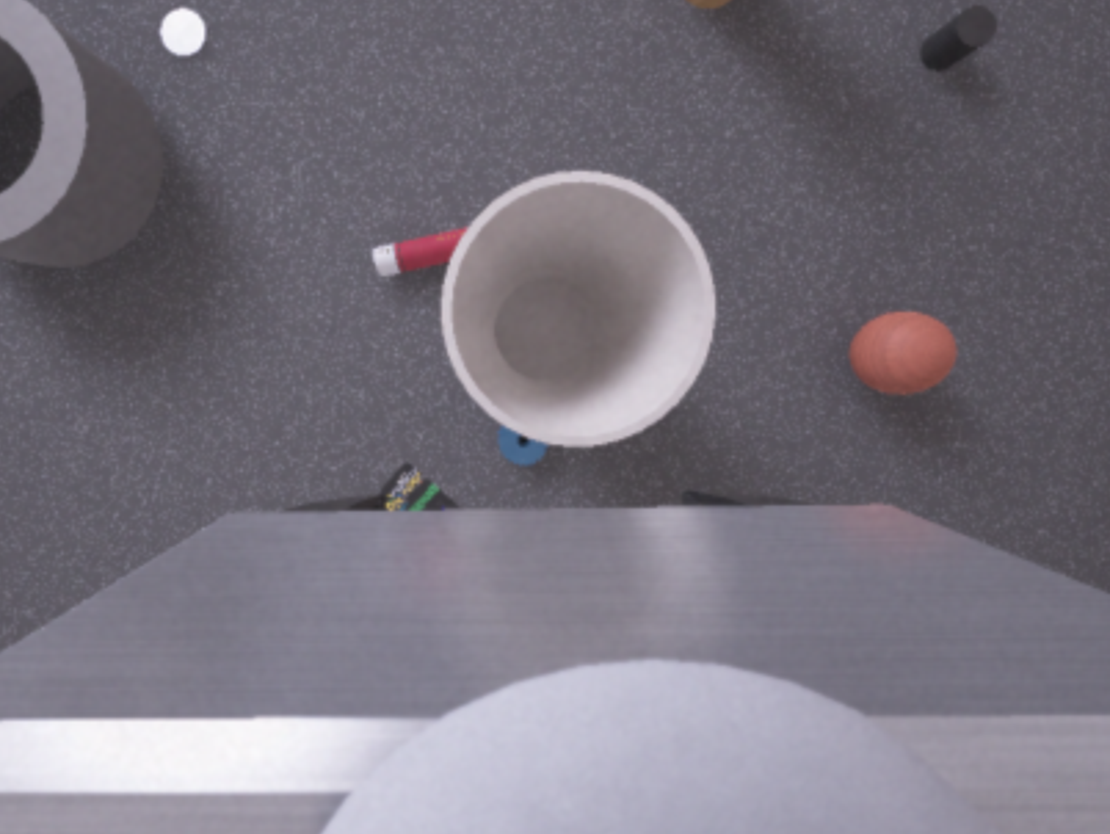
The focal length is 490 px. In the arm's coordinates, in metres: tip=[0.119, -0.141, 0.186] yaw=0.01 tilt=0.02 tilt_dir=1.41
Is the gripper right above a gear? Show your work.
Gear: pixel (520, 451)
Spot straight below the gripper: (519, 442)
Offset right in the picture: about 0.000 m
Offset up in the picture: about -0.003 m
Picture right, in the arm's axes = (cos(yaw), sin(yaw)) = (cos(0.01), sin(0.01)) = (1.000, 0.010)
Picture up, in the arm's axes = (-sin(yaw), cos(yaw)) = (-0.010, 1.000)
Move = offset right * picture right + offset up * picture up = 0.000 * (1.000, 0.010) + (-0.003) * (-0.010, 1.000) = (0.000, -0.003) m
New position = tip + move = (0.119, -0.141) + (0.000, -0.003) = (0.119, -0.144) m
Distance to move = sqrt(0.000^2 + (-0.003)^2) = 0.003 m
Lined up (within 0.02 m)? 0.003 < 0.02, so yes
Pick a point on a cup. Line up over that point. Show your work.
Cup: pixel (578, 307)
Spot straight below the gripper: (519, 442)
Offset right in the picture: about 0.032 m
Offset up in the picture: about 0.071 m
Picture right, in the arm's axes = (cos(yaw), sin(yaw)) = (cos(0.01), sin(0.01)) = (1.000, 0.010)
Picture up, in the arm's axes = (-sin(yaw), cos(yaw)) = (-0.010, 1.000)
Move = offset right * picture right + offset up * picture up = 0.032 * (1.000, 0.010) + 0.071 * (-0.010, 1.000) = (0.031, 0.071) m
New position = tip + move = (0.119, -0.141) + (0.031, 0.071) = (0.150, -0.070) m
Distance to move = sqrt(0.031^2 + 0.071^2) = 0.077 m
Lined up before the move (within 0.02 m)? 0.077 >= 0.02, so no
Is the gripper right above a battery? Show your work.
Battery: pixel (418, 252)
Spot straight below the gripper: (519, 442)
Offset right in the picture: about -0.050 m
Offset up in the picture: about 0.099 m
Picture right, in the arm's axes = (cos(yaw), sin(yaw)) = (cos(0.01), sin(0.01)) = (1.000, 0.010)
Picture up, in the arm's axes = (-sin(yaw), cos(yaw)) = (-0.010, 1.000)
Move = offset right * picture right + offset up * picture up = -0.050 * (1.000, 0.010) + 0.099 * (-0.010, 1.000) = (-0.051, 0.099) m
New position = tip + move = (0.119, -0.141) + (-0.051, 0.099) = (0.068, -0.042) m
Distance to move = sqrt((-0.051)^2 + 0.099^2) = 0.111 m
Lined up (within 0.02 m)? 0.111 >= 0.02, so no
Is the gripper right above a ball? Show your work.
Ball: pixel (904, 352)
Spot straight below the gripper: (519, 442)
Offset right in the picture: about 0.172 m
Offset up in the picture: about 0.045 m
Picture right, in the arm's axes = (cos(yaw), sin(yaw)) = (cos(0.01), sin(0.01)) = (1.000, 0.010)
Picture up, in the arm's axes = (-sin(yaw), cos(yaw)) = (-0.010, 1.000)
Move = offset right * picture right + offset up * picture up = 0.172 * (1.000, 0.010) + 0.045 * (-0.010, 1.000) = (0.172, 0.047) m
New position = tip + move = (0.119, -0.141) + (0.172, 0.047) = (0.291, -0.094) m
Distance to move = sqrt(0.172^2 + 0.047^2) = 0.178 m
Lined up (within 0.02 m)? 0.178 >= 0.02, so no
